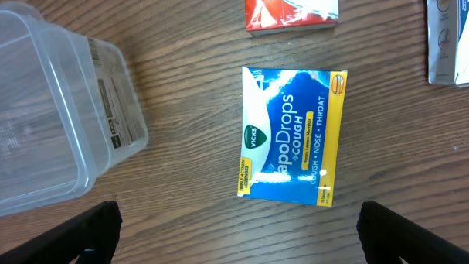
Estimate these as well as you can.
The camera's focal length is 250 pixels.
Verify: TCP axis passes within 5 centimeters of the container at (x=69, y=128). Reply YES or NO. NO
Which way should I jog the tool to line it up with the red box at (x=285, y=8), left or right? Answer in a sentence. Relative to the end effector, the red box falls on the right.
Up or down in my own frame, to aim at the red box? Answer in a sentence. For the jaws to point directly at the red box, the camera frame direction is up.
Let me know the depth of the container at (x=69, y=128). Roughly is fine. Answer in a sentence. The camera is separated from the container at (x=69, y=128) by 16 centimeters.
Along the approach direction, how far must the gripper still advance to reach the red box? Roughly is fine. Answer in a sentence. The approach-axis offset between the TCP and the red box is 14 centimeters.
